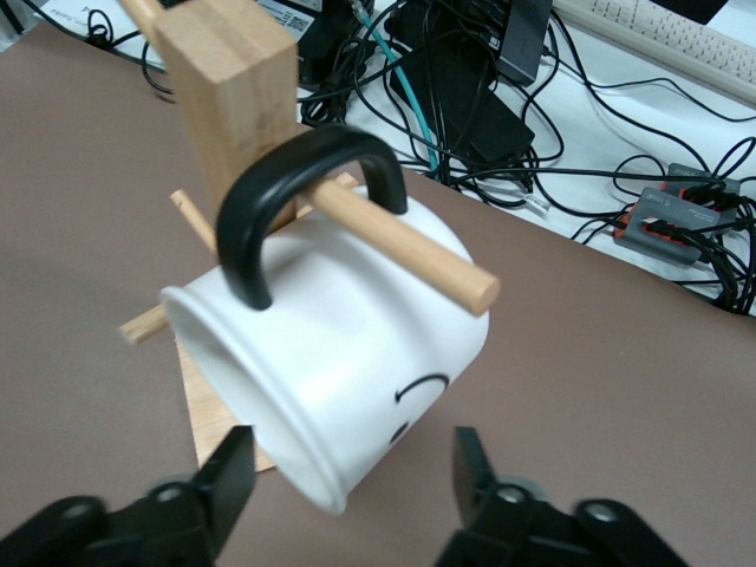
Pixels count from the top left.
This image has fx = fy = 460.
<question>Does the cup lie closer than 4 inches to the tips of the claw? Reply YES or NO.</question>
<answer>YES</answer>
